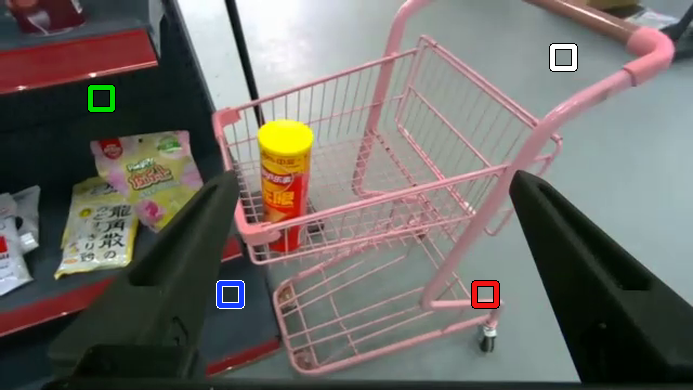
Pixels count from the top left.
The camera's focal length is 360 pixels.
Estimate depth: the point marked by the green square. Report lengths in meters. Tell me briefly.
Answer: It's 0.722 m away.
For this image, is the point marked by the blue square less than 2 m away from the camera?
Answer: Yes.
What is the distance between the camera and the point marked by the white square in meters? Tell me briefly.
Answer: Somewhere near 2.464 m.
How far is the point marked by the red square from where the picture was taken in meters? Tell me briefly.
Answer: Approximately 1.171 m.
